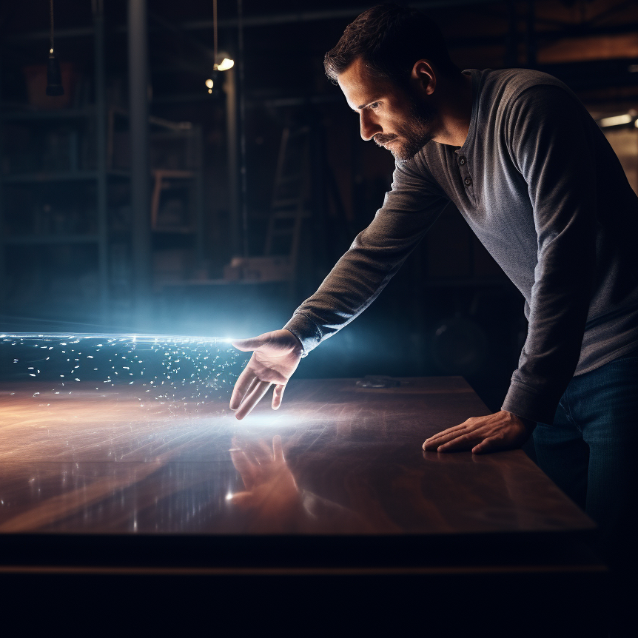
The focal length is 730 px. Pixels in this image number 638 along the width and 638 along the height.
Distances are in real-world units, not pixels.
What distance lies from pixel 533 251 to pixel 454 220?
5797 mm

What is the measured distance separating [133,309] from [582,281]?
4147 millimetres

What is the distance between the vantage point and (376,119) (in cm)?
173

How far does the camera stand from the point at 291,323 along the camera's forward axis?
182 cm

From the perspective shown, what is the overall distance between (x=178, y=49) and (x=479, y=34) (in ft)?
13.9

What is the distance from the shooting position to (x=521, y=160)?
145 centimetres

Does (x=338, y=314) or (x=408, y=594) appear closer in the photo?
(x=408, y=594)

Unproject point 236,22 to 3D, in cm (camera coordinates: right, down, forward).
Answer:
(-84, -303, 735)

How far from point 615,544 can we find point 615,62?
8043mm

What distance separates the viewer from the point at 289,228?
28.9ft

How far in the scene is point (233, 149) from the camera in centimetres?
798

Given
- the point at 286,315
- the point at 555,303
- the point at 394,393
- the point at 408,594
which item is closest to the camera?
the point at 408,594

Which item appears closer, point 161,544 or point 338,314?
point 161,544

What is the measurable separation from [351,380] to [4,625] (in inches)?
70.7

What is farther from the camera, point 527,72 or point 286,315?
point 286,315

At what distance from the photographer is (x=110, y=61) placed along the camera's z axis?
907cm

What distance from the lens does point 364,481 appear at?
105 cm

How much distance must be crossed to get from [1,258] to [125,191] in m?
1.33

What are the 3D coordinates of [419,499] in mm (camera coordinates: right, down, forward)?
(128, 230, 935)

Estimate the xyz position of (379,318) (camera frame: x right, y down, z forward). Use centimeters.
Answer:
(56, 0, 680)

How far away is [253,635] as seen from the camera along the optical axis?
2.47ft

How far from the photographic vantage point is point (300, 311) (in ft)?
6.08

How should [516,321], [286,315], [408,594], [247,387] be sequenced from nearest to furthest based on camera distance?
[408,594] < [247,387] < [286,315] < [516,321]
